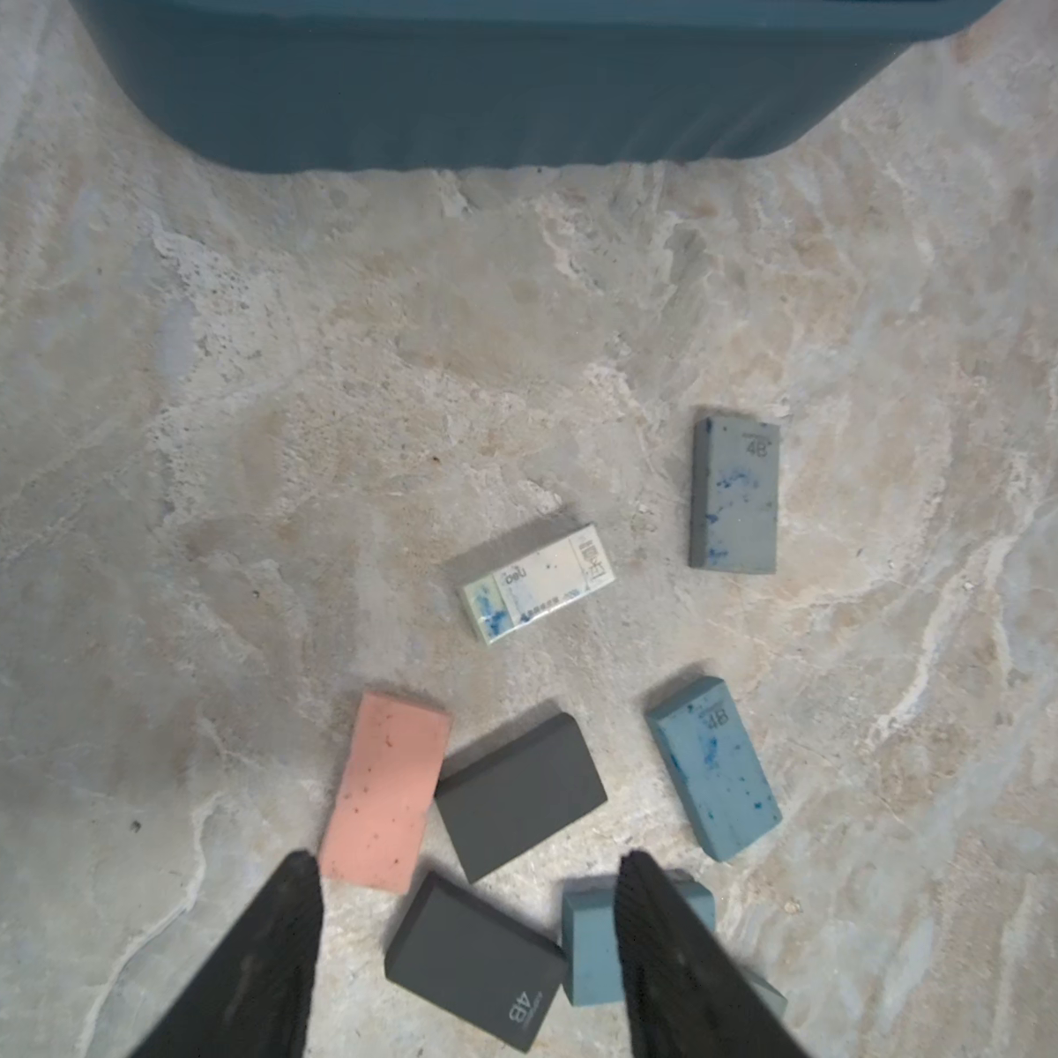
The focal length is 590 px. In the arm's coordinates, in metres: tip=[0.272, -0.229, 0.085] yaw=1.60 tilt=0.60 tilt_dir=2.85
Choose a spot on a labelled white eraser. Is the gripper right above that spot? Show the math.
Labelled white eraser: pixel (563, 570)
Going straight down, the gripper lands at: (422, 766)
Error right in the image ≈ 0.039 m
Error up in the image ≈ 0.048 m
Image right, in the arm's axes = (cos(yaw), sin(yaw)) = (cos(1.60), sin(1.60)) = (-0.029, 1.000)
Image up, in the arm's axes = (-sin(yaw), cos(yaw)) = (-1.000, -0.029)
Move = error right × image right + error up × image up = 0.039 × (-0.029, 1.000) + 0.048 × (-1.000, -0.029) = (-0.049, 0.038) m
Goal = tip + move = (0.272, -0.229) + (-0.049, 0.038) = (0.223, -0.191) m
Distance to move = √((-0.049)² + 0.038²) = 0.062 m
Lined up (within 0.02 m)? 0.062 ≥ 0.02, so no
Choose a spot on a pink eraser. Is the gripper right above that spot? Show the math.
Pink eraser: pixel (369, 850)
Going straight down, the gripper lands at: (422, 766)
Error right in the image ≈ -0.014 m
Error up in the image ≈ -0.020 m
Image right, in the arm's axes = (cos(yaw), sin(yaw)) = (cos(1.60), sin(1.60)) = (-0.029, 1.000)
Image up, in the arm's axes = (-sin(yaw), cos(yaw)) = (-1.000, -0.029)
Move = error right × image right + error up × image up = -0.014 × (-0.029, 1.000) + (-0.020) × (-1.000, -0.029) = (0.020, -0.013) m
Goal = tip + move = (0.272, -0.229) + (0.020, -0.013) = (0.292, -0.242) m
Distance to move = √(0.020² + (-0.013)²) = 0.024 m
Lined up (within 0.02 m)? 0.024 ≥ 0.02, so no
